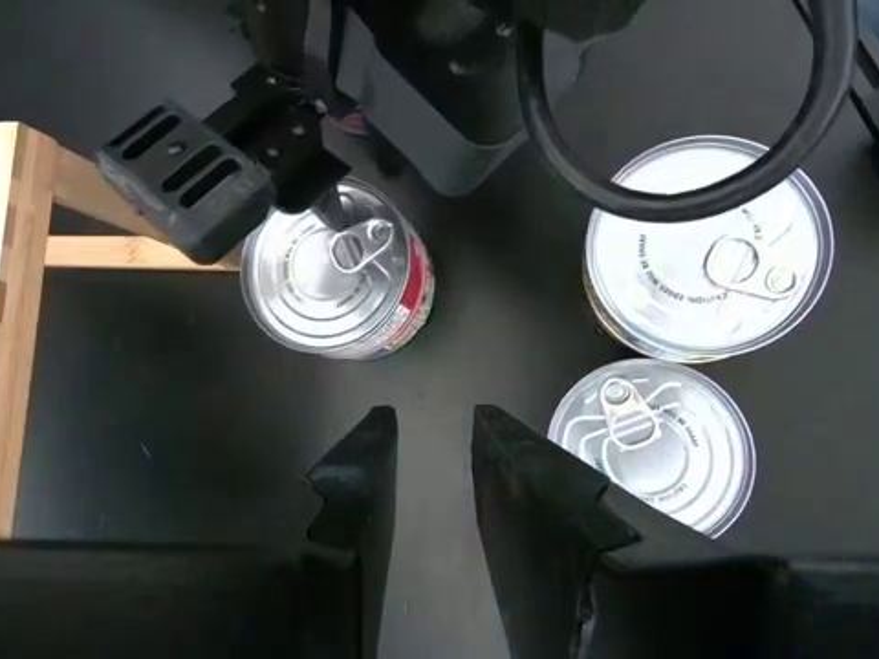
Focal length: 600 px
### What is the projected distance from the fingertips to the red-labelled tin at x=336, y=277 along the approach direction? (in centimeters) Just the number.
17.6

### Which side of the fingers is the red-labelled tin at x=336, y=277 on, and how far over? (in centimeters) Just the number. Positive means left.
3.1

